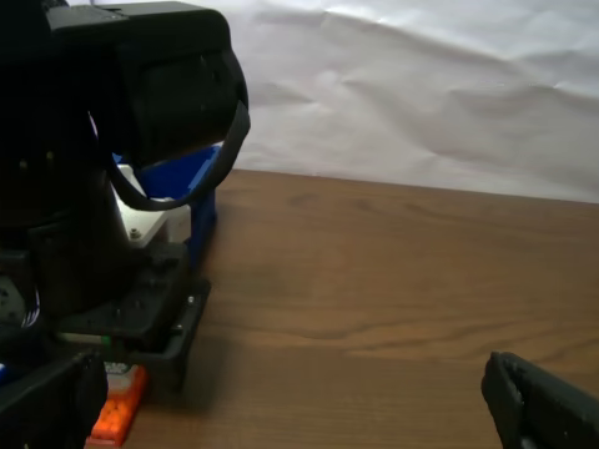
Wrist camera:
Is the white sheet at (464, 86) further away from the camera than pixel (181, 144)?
yes
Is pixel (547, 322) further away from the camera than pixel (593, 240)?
no
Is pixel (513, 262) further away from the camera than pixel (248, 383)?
yes
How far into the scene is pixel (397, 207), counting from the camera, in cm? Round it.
55 cm
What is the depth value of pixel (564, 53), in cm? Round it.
49 cm
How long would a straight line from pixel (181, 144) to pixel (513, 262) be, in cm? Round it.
42 cm
